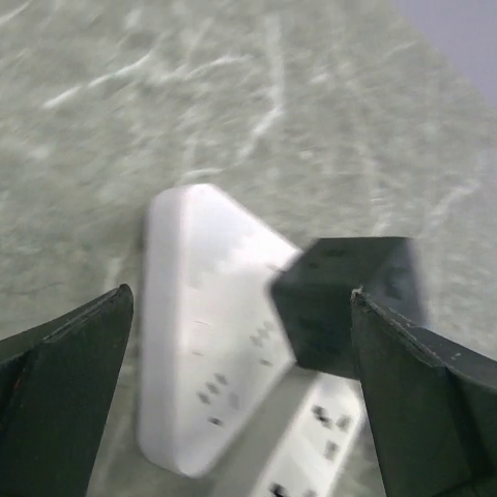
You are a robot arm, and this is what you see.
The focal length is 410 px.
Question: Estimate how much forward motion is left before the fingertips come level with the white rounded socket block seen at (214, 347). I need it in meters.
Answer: 0.006

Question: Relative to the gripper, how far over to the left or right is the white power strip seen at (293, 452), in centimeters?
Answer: right by 2.6

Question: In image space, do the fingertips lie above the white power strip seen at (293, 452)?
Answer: yes

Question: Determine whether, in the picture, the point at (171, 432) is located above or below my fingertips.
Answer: below

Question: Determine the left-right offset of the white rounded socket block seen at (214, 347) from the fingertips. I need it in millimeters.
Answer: left by 14

